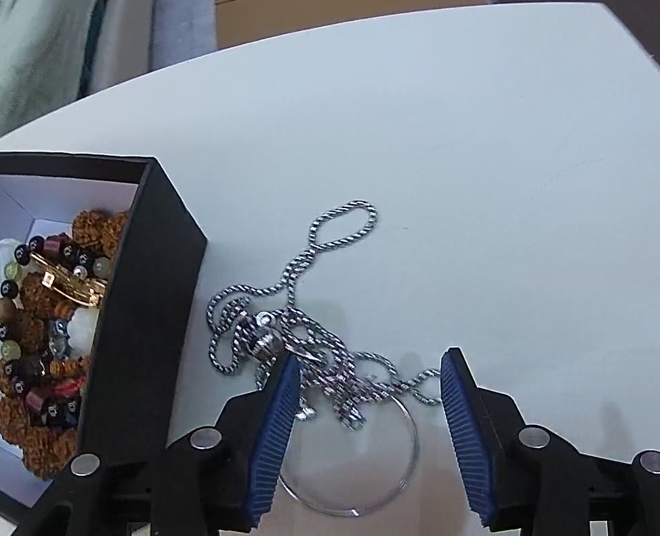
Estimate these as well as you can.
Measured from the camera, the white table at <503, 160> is 0.172 m away.
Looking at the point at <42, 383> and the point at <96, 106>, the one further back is the point at <96, 106>.
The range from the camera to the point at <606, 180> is 0.166 m.
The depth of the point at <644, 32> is 0.454 m.
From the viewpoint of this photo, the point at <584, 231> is 0.159 m away.
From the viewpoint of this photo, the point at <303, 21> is 0.839 m away.
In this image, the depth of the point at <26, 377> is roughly 0.118 m.
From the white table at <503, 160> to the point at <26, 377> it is 0.215 m.
